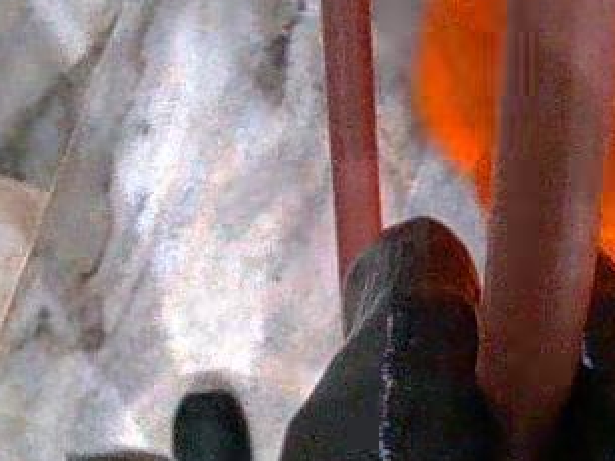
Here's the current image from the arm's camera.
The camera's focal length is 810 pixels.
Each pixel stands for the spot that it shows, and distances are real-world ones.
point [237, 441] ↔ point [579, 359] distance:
65.8cm.
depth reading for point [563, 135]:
5.6cm.
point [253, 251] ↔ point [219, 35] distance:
19.3cm.
